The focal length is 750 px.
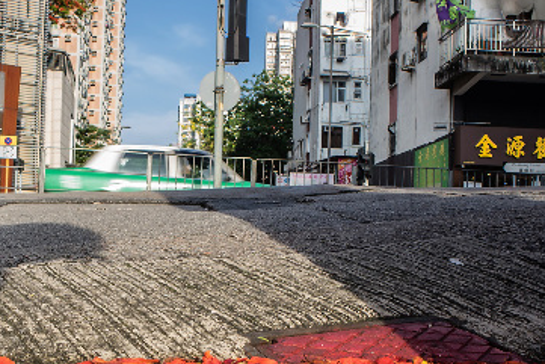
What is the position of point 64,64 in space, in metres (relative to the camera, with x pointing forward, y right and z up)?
(41.38, -11.58, 6.53)

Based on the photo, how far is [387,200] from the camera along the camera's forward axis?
8.84 metres

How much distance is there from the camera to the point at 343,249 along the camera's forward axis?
5.59m

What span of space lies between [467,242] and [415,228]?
0.65m

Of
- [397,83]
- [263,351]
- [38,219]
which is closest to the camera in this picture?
[263,351]

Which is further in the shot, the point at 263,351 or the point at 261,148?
the point at 261,148

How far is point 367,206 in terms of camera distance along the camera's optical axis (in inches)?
320

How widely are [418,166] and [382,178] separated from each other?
183 inches

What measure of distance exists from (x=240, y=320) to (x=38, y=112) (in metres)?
25.4

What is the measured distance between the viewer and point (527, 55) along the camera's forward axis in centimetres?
2414

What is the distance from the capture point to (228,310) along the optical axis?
13.5 feet

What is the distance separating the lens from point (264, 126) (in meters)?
59.7

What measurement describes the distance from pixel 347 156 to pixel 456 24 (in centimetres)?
2748

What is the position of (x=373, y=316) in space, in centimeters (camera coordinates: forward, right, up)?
(415, 55, -74)

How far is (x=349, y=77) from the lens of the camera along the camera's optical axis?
186 ft

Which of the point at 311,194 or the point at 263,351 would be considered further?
the point at 311,194

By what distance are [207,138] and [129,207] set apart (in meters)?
48.9

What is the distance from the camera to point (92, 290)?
4.25 metres

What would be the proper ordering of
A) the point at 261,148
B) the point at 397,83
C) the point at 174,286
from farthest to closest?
the point at 261,148, the point at 397,83, the point at 174,286

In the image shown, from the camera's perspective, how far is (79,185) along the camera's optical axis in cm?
1715

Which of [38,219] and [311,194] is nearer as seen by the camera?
[38,219]

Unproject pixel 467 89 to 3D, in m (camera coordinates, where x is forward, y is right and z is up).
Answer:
(25.42, 6.20, 2.91)

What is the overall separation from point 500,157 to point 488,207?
18183 mm
